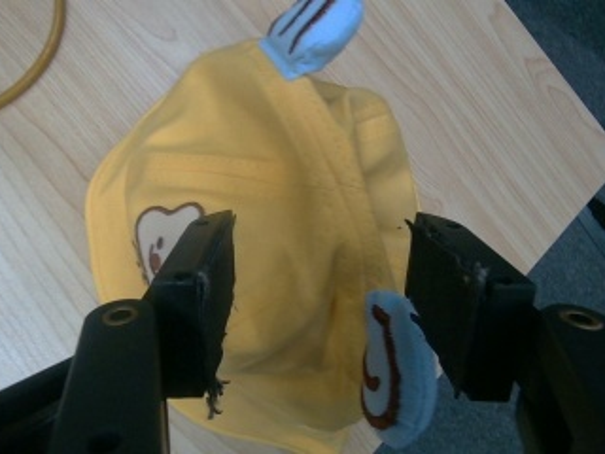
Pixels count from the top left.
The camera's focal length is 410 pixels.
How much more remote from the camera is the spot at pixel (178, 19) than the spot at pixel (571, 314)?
18.9 centimetres
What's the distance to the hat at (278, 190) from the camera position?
15.1 centimetres
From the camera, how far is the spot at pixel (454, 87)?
31.8 centimetres
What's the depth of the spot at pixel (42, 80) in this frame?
22.6 centimetres
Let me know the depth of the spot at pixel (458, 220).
29.9 centimetres
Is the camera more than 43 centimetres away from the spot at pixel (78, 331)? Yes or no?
no
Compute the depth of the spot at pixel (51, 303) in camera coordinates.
21.0 centimetres
